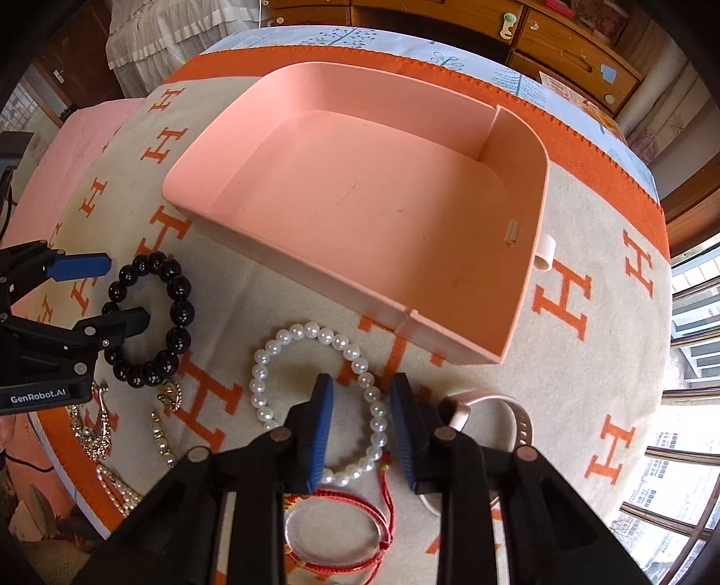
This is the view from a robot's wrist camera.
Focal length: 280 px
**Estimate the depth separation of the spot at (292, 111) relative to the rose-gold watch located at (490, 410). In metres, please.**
In this image, the spot at (292, 111) is behind the rose-gold watch located at (490, 410) by roughly 0.034 meters.

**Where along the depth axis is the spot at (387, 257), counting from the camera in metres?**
Seen from the camera, the spot at (387, 257) lies at a depth of 0.138 meters.

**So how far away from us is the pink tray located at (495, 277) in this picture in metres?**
The distance from the camera to the pink tray located at (495, 277) comes out to 0.117 meters.

